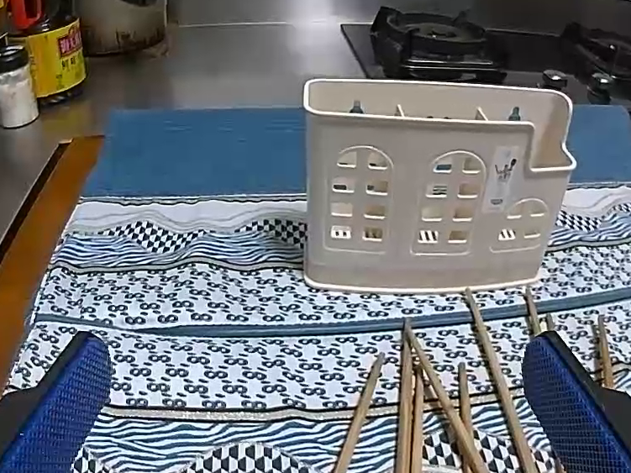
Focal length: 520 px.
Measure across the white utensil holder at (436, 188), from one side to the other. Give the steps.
Real size ≈ 15.5 cm
Opposite edges: (437, 290), (440, 83)
Size in pixels = √((440 - 437)² + (290 - 83)²) = 207 px
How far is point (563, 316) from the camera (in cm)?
36.5
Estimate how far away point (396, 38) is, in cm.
87.9
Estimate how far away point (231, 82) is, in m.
0.781
